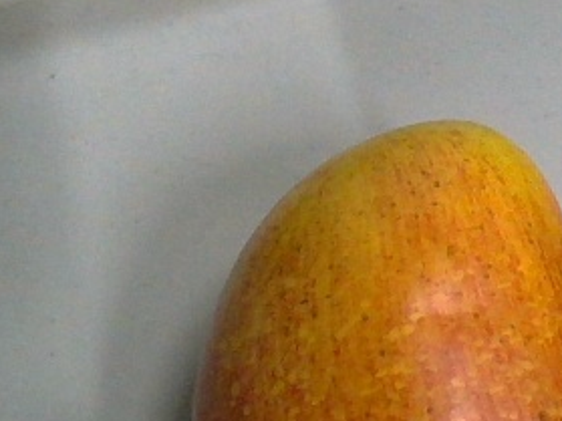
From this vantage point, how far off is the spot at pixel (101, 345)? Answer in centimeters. 13.7
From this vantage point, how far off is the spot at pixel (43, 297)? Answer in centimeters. 14.1
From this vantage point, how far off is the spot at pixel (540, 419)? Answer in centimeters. 7.8
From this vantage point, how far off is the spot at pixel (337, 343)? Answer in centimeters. 8.2
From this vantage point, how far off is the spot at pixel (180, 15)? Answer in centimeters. 15.0
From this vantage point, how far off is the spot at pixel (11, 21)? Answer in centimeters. 15.0
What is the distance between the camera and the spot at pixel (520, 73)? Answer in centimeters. 14.0
